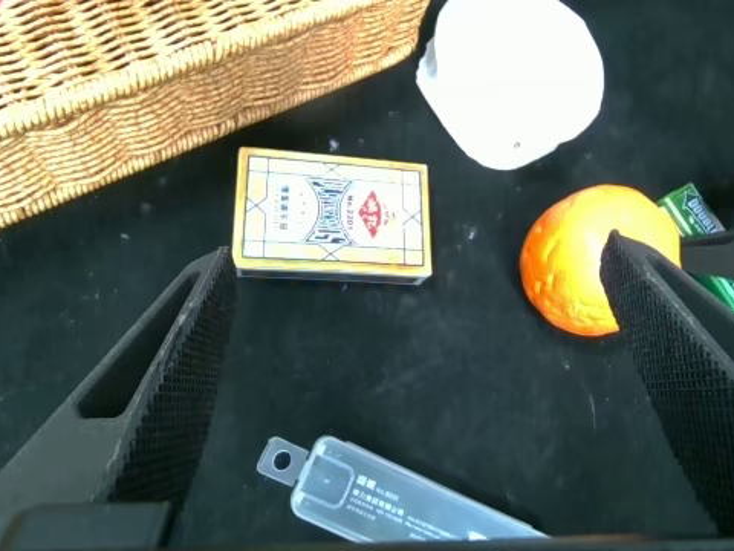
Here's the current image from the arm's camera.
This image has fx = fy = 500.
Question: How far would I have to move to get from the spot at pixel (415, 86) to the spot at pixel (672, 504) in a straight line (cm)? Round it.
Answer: ~27 centimetres.

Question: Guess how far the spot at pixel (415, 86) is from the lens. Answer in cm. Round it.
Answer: ~29 centimetres.

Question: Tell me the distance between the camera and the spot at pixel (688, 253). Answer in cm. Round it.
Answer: ~25 centimetres.

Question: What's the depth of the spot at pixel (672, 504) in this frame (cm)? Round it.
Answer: ~25 centimetres.

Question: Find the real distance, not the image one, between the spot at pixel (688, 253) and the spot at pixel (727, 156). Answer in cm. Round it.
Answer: ~13 centimetres.

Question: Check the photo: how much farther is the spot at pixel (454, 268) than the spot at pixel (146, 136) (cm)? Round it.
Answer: ~4 centimetres.

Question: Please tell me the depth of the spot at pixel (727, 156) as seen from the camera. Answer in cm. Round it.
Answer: ~32 centimetres.

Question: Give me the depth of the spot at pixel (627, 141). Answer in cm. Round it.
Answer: ~31 centimetres.

